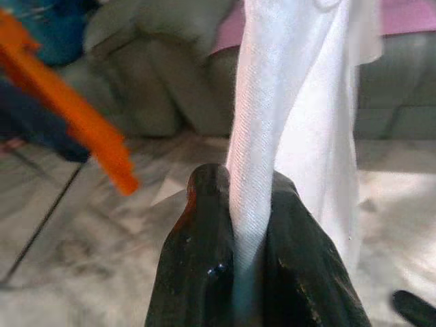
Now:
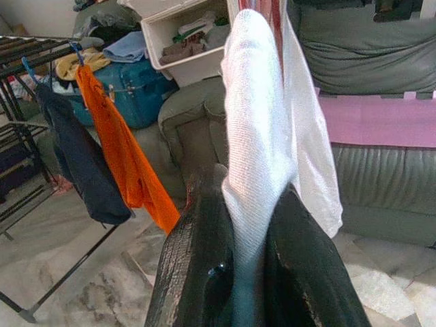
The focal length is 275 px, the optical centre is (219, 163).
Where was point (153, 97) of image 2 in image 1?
[70, 20]
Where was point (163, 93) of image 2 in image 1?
[82, 14]
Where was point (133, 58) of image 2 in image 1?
out of view
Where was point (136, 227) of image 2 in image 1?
[95, 174]
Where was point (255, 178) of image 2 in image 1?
moved
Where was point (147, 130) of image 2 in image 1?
[75, 64]
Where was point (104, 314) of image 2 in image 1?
[85, 265]
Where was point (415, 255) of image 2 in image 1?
[369, 147]
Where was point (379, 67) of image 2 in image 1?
out of view
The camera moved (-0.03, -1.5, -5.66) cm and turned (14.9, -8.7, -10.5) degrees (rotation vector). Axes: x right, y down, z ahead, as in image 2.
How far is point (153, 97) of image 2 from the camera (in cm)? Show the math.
In image 1: (70, 20)
Lens distortion: small
Corrected for the turn = (70, 20) rotated by (-14.9, 8.7, 10.5) degrees = (149, 90)
Disparity in y = 90 - 97 = -7 px, too small to triangulate
Estimated depth ≈ 107.7 cm
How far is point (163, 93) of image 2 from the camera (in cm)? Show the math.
In image 1: (82, 14)
Lens distortion: small
Corrected for the turn = (82, 14) rotated by (-14.9, 8.7, 10.5) degrees = (160, 86)
Disparity in y = 86 - 93 = -7 px, too small to triangulate
Estimated depth ≈ 111.5 cm
